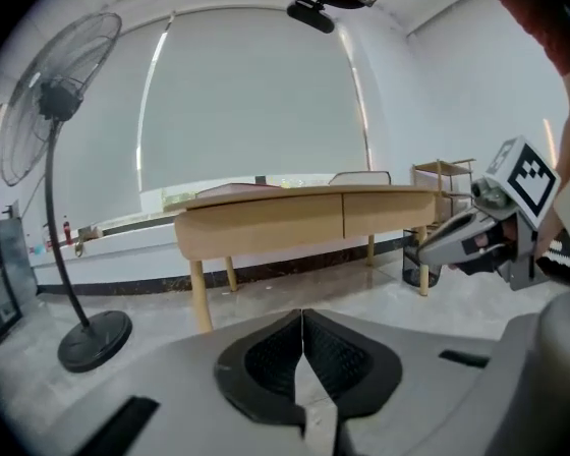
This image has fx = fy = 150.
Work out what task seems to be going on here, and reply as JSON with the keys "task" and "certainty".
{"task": "moving hand-held grippers through a room, with nothing yet grasped in the near gripper", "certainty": "low"}
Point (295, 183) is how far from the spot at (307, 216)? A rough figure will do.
The distance separating the spot at (307, 216) and point (295, 183) is roughly 77 centimeters.
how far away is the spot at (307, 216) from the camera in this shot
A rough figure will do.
The camera sees the spot at (307, 216) at a depth of 36 centimeters.
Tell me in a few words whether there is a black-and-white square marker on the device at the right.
Yes, there is.
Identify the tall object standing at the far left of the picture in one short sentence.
It is a black pedestal fan with a round base.
